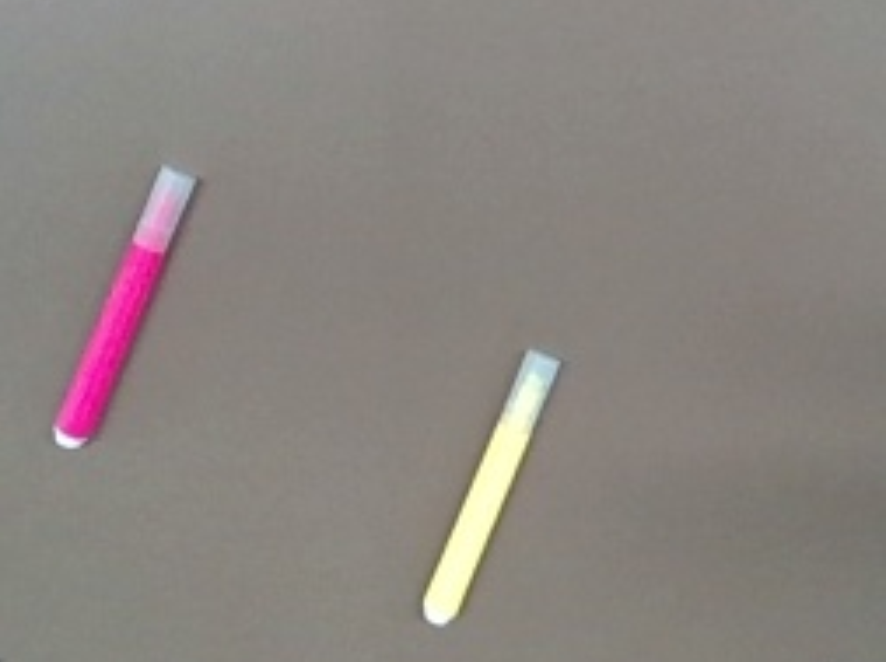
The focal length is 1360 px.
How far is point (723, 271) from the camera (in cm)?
60.2
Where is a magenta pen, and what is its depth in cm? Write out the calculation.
Position in the image: (124, 313)
Endpoints: (68, 445), (181, 174)
Apparent size = √((181 - 68)² + (445 - 174)²) = 294 px
Actual size ≈ 13.2 cm
Depth = focal length × actual size / apparent size = 1360 × 13.2 / 294 = 61.1 cm
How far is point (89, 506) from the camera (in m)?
0.612
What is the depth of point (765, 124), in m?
0.593
